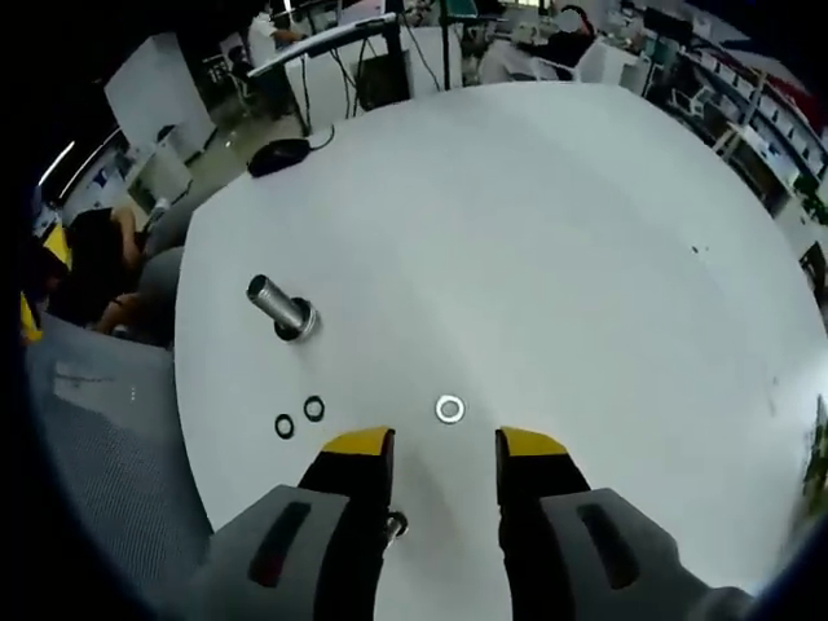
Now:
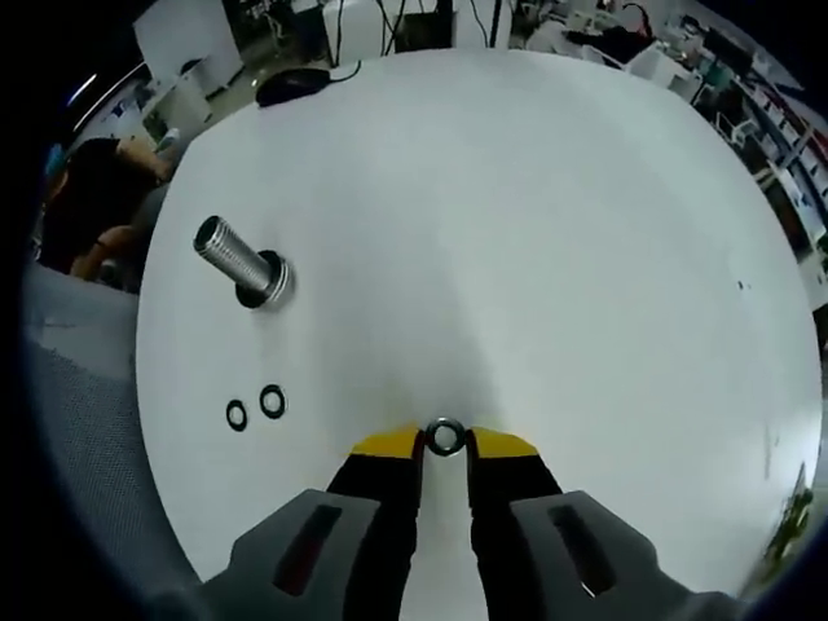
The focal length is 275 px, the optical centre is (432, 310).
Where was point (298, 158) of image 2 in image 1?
[301, 222]
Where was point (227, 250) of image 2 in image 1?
[271, 298]
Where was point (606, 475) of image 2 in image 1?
[584, 428]
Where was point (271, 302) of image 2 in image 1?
[304, 335]
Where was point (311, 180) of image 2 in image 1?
[316, 240]
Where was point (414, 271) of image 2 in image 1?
[406, 298]
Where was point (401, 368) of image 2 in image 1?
[407, 366]
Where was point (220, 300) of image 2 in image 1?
[258, 341]
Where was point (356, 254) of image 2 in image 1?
[362, 292]
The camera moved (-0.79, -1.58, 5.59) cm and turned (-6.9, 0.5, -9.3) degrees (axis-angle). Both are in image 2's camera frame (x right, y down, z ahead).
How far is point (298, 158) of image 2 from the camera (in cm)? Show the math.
Same point in image 1: (301, 222)
Lens distortion: too large to triangulate
Depth by eye ≈ 19.1 cm
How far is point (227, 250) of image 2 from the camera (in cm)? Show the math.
Same point in image 1: (271, 298)
Lens distortion: too large to triangulate
Depth by eye ≈ 9.5 cm
